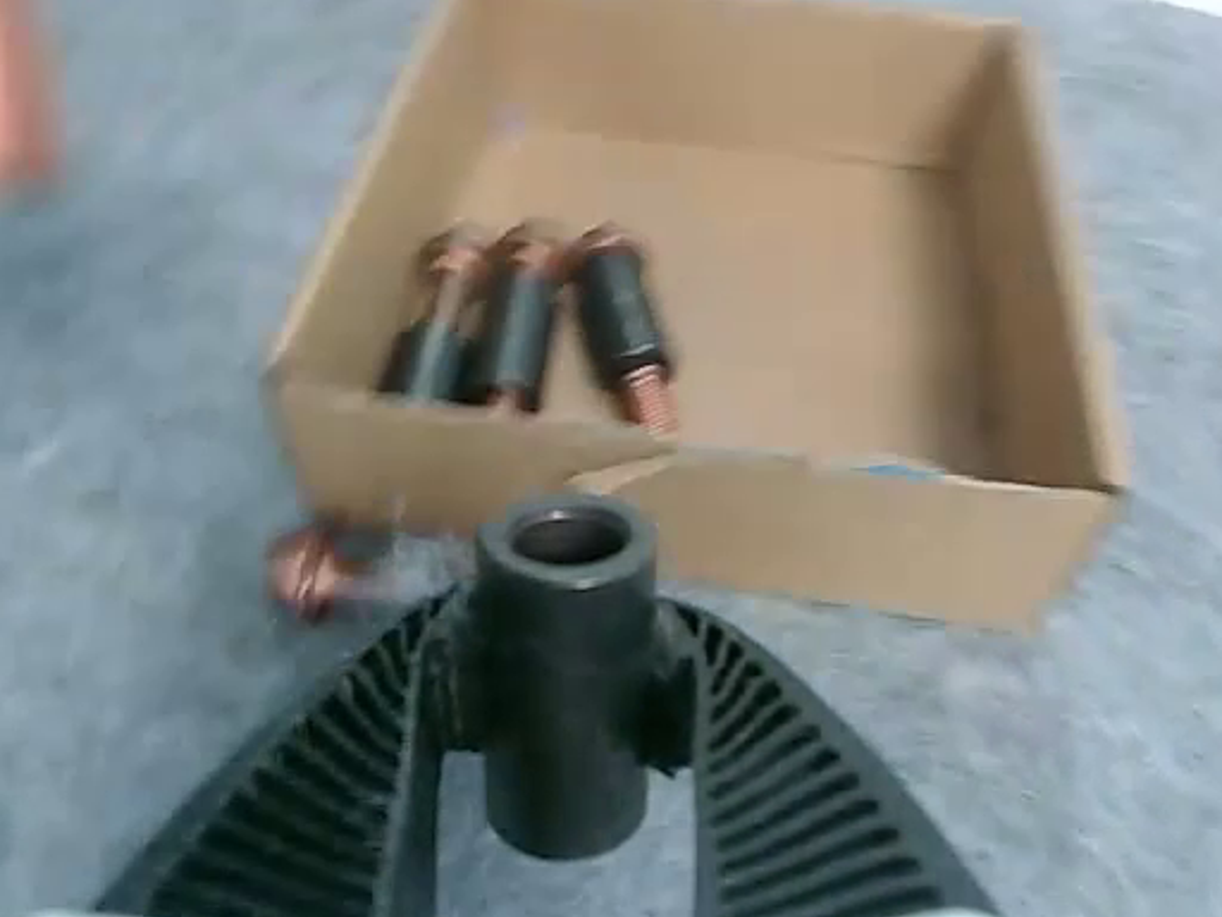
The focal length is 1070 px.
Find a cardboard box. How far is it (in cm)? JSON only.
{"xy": [831, 175], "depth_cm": 31.6}
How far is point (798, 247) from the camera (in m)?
0.29
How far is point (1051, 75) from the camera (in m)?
0.36
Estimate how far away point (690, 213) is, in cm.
30.1
